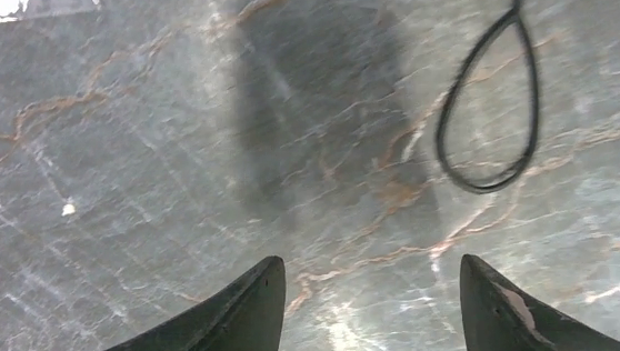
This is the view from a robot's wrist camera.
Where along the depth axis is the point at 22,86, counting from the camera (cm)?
15
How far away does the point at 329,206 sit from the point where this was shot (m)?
0.16
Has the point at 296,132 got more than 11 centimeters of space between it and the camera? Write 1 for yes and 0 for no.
1
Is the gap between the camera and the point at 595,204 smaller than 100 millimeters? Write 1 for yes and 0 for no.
0
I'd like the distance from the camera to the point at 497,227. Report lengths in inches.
6
